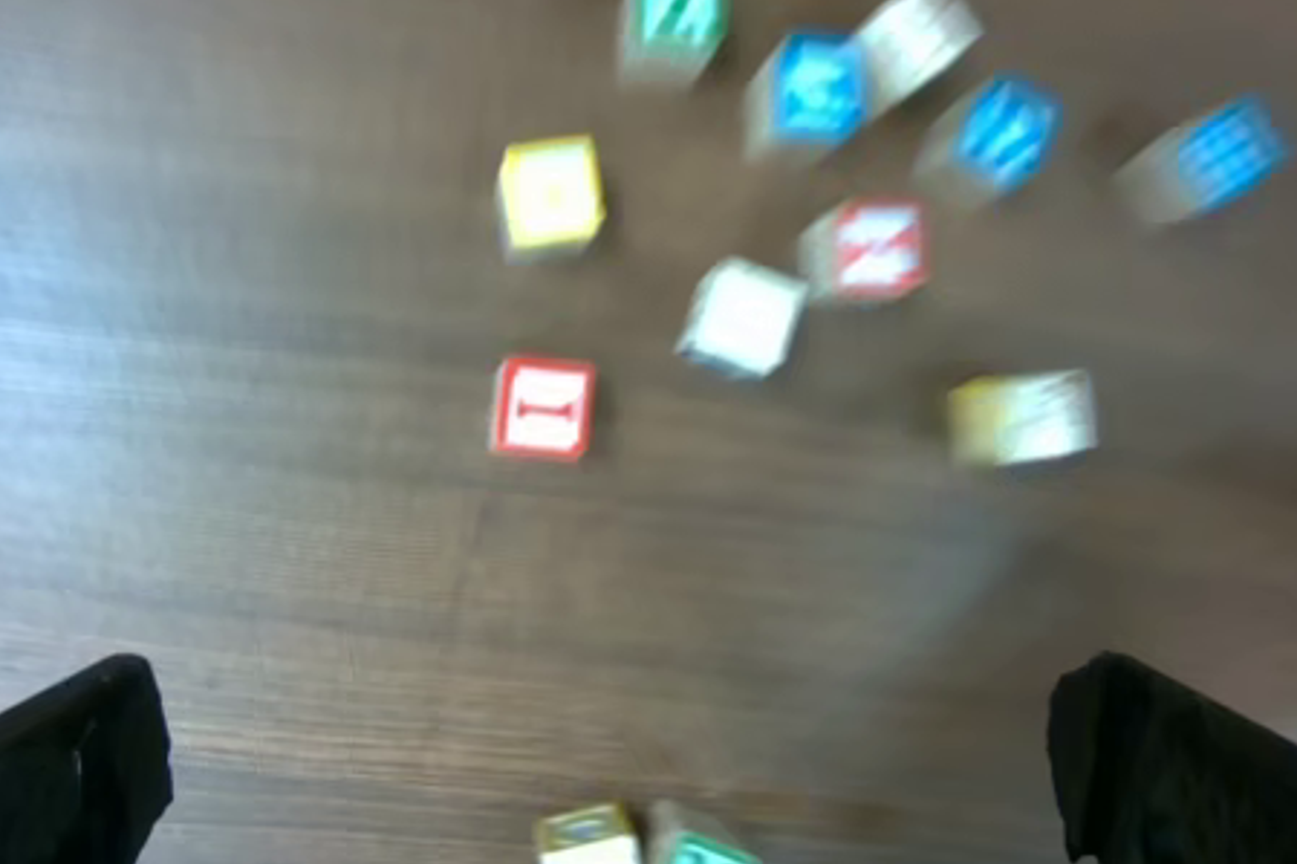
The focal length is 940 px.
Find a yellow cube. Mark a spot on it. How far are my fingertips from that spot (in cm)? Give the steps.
Where the fingertips would meet: at (617, 704), depth ≈ 9.5 cm
Yellow cube: at (550, 195), depth ≈ 31.0 cm
Ahead = object depth − fingertip depth = 31.0 − 9.5 = 21.5 cm
Right of the fingertips ≈ -2.4 cm
Down from the fingertips ≈ -9.2 cm
Distance = √(ahead² + right² + down²) = √(21.5² + (-2.4)² + (-9.2)²) = 23.5 cm
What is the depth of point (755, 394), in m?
0.349
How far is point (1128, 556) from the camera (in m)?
0.371
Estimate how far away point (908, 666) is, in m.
0.353
